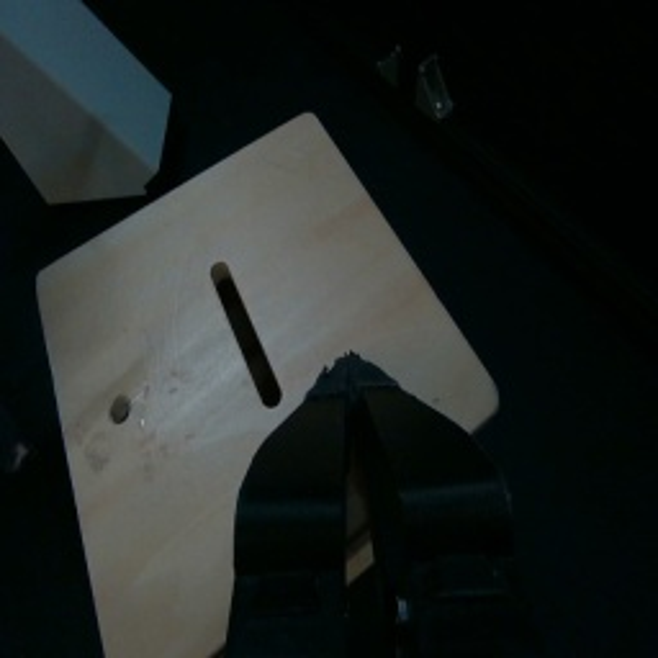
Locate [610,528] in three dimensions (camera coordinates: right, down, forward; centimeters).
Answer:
(15.0, 8.1, 21.5)

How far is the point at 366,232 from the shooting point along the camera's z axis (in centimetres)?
17.8

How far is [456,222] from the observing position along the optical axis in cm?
30.1

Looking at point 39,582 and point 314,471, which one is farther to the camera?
point 39,582

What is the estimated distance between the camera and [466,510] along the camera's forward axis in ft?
0.24

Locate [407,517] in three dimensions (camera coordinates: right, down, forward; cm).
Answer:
(1.4, 2.7, 7.5)

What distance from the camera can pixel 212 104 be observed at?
0.37 metres

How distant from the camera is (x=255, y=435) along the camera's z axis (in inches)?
5.76

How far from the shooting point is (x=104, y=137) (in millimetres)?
296

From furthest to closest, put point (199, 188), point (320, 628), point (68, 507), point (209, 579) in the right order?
point (68, 507)
point (199, 188)
point (209, 579)
point (320, 628)

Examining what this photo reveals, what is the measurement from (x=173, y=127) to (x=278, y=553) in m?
0.36

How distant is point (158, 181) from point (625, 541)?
1.226ft

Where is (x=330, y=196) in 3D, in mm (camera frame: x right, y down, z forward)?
(0, -45, 187)

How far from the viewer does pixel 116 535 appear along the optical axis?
13.6 centimetres

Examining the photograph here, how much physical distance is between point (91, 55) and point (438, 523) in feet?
1.13

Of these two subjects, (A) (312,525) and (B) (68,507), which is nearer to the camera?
(A) (312,525)

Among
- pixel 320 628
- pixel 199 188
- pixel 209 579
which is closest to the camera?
pixel 320 628

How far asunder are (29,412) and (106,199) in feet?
0.46

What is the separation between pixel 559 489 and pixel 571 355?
0.220 feet

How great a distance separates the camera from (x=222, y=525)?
135 mm

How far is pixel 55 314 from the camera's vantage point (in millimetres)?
173

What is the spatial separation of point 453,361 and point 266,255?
0.09 m

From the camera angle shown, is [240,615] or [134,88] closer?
[240,615]
